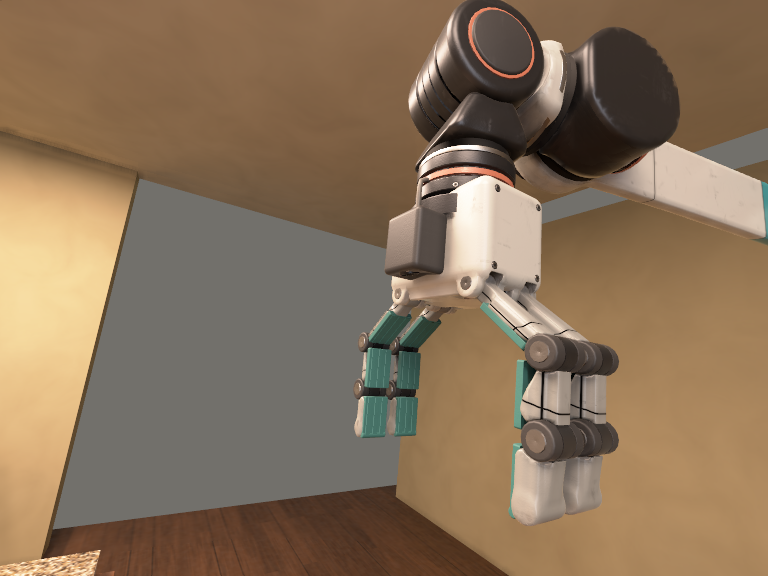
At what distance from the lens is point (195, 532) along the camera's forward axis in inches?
108.35

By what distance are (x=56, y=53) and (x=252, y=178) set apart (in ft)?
3.93

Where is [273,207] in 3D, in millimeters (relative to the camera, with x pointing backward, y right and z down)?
(-3208, -1012, -737)

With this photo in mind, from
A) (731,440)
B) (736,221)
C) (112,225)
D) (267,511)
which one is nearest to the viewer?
(736,221)

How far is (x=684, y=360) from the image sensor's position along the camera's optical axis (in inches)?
77.29

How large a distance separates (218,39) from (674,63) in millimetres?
1834

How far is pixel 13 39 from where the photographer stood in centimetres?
157.1

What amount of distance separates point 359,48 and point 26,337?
108.62 inches

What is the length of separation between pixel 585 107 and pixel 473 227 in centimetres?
12.8

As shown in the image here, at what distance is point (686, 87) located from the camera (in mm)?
1470

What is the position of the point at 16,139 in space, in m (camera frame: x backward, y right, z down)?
(-2.393, -2.511, -1.015)

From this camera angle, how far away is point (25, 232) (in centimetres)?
236.7

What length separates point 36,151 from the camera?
2.44 meters

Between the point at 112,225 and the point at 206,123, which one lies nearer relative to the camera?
the point at 206,123

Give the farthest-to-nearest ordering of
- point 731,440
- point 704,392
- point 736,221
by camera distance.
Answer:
point 704,392 > point 731,440 > point 736,221

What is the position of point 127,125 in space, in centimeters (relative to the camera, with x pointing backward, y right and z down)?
(-214.7, -157.2, -99.6)

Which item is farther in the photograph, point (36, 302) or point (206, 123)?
point (36, 302)

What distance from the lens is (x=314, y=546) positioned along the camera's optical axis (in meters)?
2.72

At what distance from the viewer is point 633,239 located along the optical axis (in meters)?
2.30

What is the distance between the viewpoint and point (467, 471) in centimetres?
308.5

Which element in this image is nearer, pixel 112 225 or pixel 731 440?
pixel 731 440

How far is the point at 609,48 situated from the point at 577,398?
231mm

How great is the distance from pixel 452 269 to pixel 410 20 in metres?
1.48
